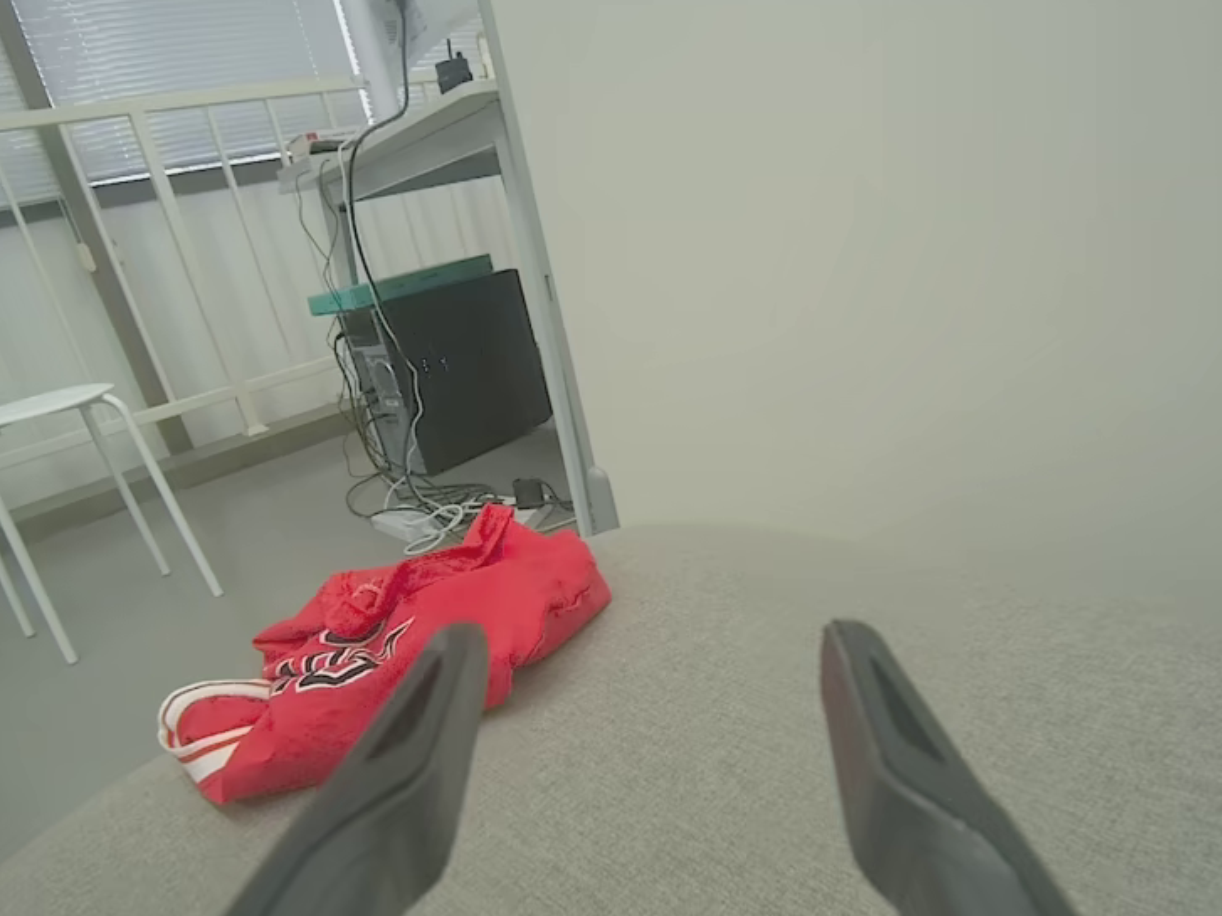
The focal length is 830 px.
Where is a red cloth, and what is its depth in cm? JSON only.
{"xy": [261, 735], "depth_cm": 35.7}
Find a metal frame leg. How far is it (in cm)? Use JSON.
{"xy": [52, 617], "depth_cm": 166.3}
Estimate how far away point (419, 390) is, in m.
2.192
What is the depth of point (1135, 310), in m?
0.606
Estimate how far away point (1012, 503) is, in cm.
74.0
